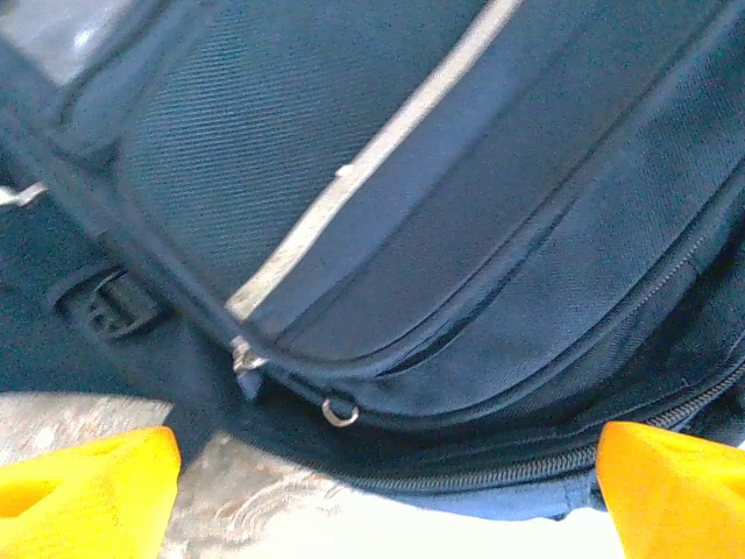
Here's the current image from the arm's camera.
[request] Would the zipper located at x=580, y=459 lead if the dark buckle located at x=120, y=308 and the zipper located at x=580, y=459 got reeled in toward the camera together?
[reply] Yes.
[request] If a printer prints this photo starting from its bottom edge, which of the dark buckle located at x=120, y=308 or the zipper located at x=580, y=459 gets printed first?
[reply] The zipper.
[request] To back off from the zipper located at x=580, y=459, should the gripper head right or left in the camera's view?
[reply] Left.
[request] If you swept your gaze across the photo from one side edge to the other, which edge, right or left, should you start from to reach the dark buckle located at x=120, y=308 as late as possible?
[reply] Right.
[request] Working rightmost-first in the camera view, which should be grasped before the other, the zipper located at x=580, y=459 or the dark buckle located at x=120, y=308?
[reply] The zipper.
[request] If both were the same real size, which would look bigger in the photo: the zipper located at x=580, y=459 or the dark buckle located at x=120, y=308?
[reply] The zipper.
